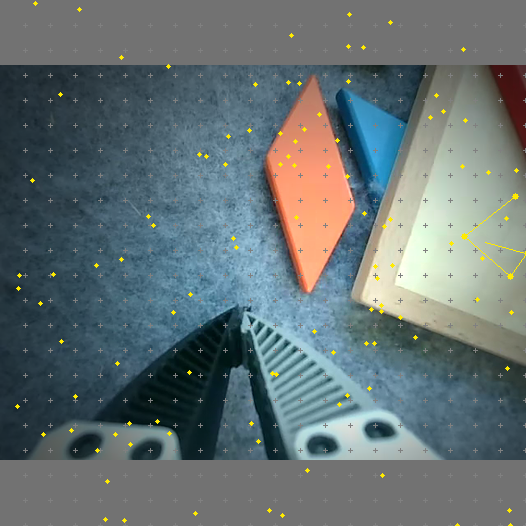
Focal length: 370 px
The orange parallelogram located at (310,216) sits five inches from the camera.
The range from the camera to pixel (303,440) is three inches.
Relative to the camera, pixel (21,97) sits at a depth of five inches.
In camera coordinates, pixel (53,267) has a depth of five inches.
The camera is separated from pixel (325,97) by five inches.
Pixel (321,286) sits five inches from the camera.
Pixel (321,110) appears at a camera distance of five inches.
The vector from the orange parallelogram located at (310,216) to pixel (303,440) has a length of three inches.
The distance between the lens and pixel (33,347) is five inches.
